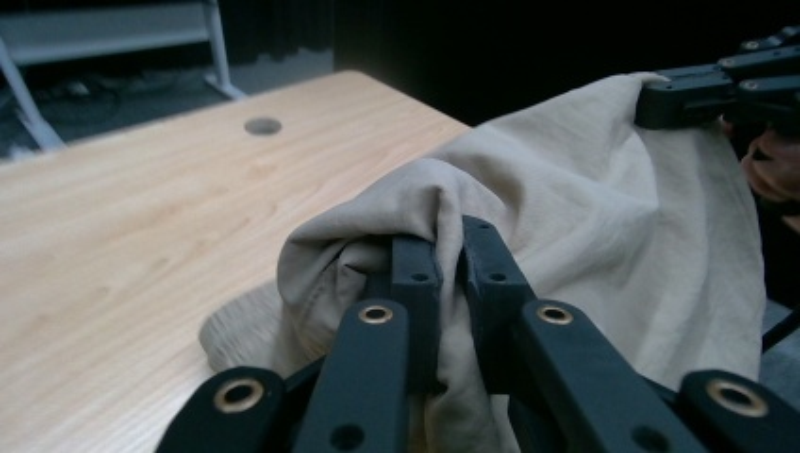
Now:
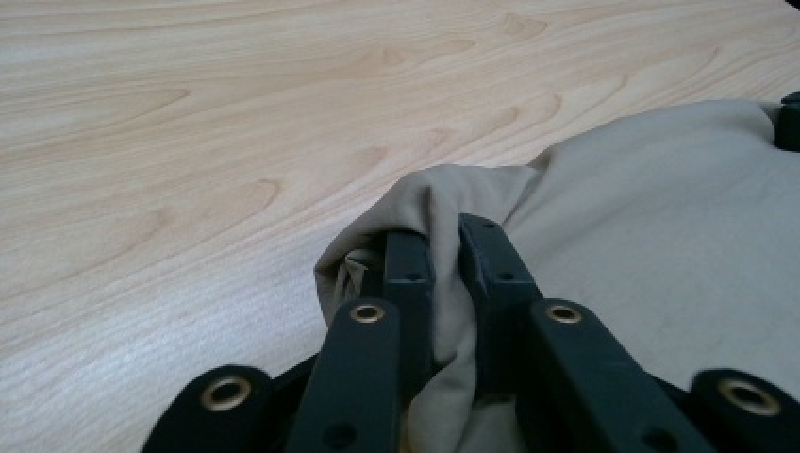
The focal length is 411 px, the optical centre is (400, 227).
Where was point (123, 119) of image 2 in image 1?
[16, 279]
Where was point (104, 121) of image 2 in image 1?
[5, 283]
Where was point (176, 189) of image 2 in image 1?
[50, 304]
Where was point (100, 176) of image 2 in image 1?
[6, 308]
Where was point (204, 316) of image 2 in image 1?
[68, 352]
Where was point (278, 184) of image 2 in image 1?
[107, 290]
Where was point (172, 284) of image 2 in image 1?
[51, 344]
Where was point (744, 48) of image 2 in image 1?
[404, 148]
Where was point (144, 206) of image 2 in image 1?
[33, 316]
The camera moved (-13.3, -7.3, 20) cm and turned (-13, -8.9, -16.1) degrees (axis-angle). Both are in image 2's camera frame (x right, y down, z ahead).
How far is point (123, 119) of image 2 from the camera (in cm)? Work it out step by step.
Same point in image 1: (16, 279)
Lens distortion: small
With the camera's turn undone = (16, 279) rotated by (13, 8.9, 16.1) degrees = (126, 96)
Shift in y = 96 - 119 = -23 px
Pixels from centre = 96 - 227 = -131 px
Depth = (focal length × move down - pixels from centre × move ahead) / shift = (411 × (-7.3) - (-131) × 20) / (-23) = (-3000.3 - (-2620)) / (-23) = -380.3 / (-23) = 16.5 cm
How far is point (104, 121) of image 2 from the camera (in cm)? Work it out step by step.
Same point in image 1: (5, 283)
Lens distortion: small
With the camera's turn undone = (5, 283) rotated by (13, 8.9, 16.1) degrees = (117, 97)
Shift in y = 97 - 121 = -24 px
Pixels from centre = 97 - 227 = -130 px
Depth = (focal length × move down - pixels from centre × move ahead) / shift = (411 × (-7.3) - (-130) × 20) / (-24) = (-3000.3 - (-2600)) / (-24) = -400.3 / (-24) = 16.7 cm
